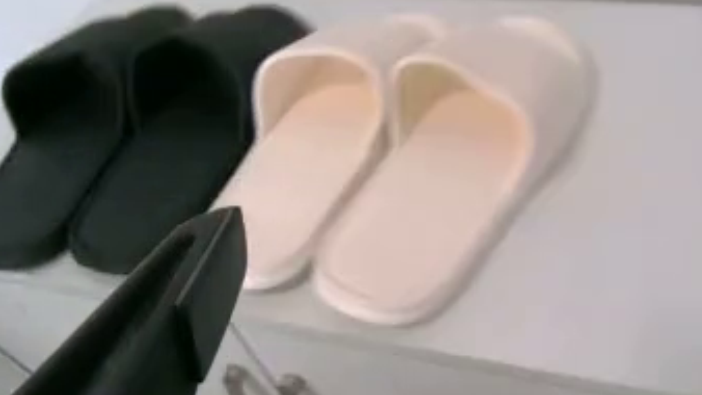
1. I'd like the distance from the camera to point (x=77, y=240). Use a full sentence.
Seen from the camera, point (x=77, y=240) lies at a depth of 45.4cm.
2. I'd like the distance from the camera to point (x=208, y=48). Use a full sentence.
Seen from the camera, point (x=208, y=48) lies at a depth of 47.4cm.
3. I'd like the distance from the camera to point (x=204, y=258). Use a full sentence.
Seen from the camera, point (x=204, y=258) lies at a depth of 11.1cm.
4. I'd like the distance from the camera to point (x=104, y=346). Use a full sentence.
Seen from the camera, point (x=104, y=346) lies at a depth of 9.3cm.
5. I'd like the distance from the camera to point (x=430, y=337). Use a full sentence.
Seen from the camera, point (x=430, y=337) lies at a depth of 34.9cm.
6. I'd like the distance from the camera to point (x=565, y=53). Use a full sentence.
Seen from the camera, point (x=565, y=53) lies at a depth of 40.7cm.
